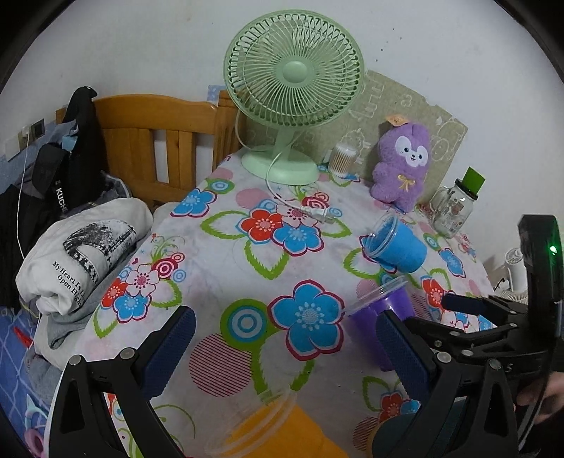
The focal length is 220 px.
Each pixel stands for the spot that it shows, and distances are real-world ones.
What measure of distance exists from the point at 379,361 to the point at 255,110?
37.7 centimetres

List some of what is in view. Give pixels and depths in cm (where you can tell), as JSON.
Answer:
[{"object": "orange cup", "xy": [279, 426], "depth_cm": 8.8}, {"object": "green desk fan", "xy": [294, 92], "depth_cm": 25.4}, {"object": "glass mug-jar", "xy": [454, 208]}, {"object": "cotton-swab jar", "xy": [342, 159], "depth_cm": 46.8}, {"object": "purple plush toy", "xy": [404, 162], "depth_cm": 39.8}]

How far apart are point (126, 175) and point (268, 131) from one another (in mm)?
544

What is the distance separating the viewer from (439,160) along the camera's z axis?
1.462 ft

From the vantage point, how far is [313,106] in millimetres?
277

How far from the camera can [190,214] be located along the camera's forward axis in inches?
11.47

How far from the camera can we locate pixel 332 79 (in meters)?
0.241

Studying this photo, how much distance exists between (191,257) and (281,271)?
107 millimetres

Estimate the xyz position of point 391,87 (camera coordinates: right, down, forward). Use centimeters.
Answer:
(25.3, -37.4, 36.1)

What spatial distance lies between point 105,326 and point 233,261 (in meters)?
0.166

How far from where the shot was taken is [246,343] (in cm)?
18.5

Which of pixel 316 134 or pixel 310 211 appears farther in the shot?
pixel 316 134

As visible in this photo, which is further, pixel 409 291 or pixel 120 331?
pixel 409 291

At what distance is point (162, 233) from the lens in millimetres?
254

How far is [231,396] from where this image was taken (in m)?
0.146

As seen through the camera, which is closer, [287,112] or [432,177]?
[287,112]

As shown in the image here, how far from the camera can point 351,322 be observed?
225 mm

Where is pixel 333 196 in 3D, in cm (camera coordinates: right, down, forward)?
(10.0, -10.0, 42.0)
